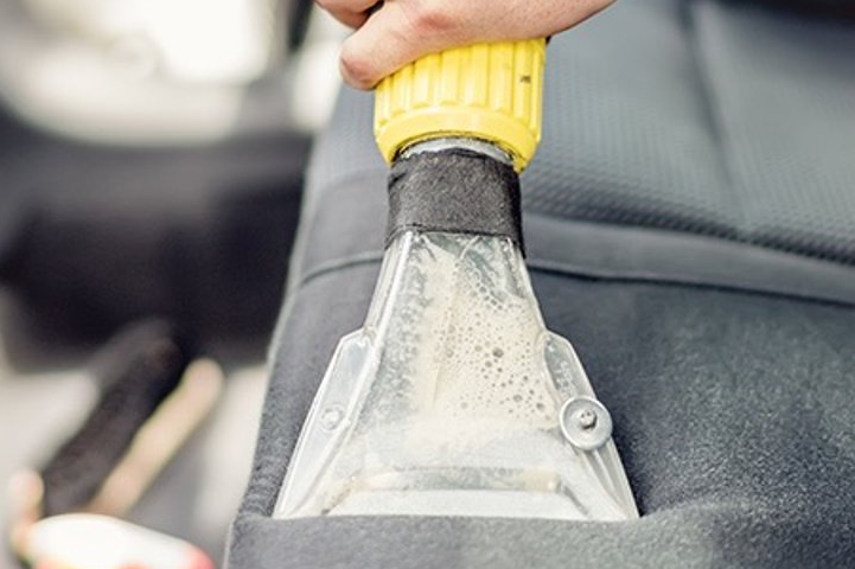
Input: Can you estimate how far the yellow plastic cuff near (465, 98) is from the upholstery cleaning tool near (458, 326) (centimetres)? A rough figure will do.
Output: 7
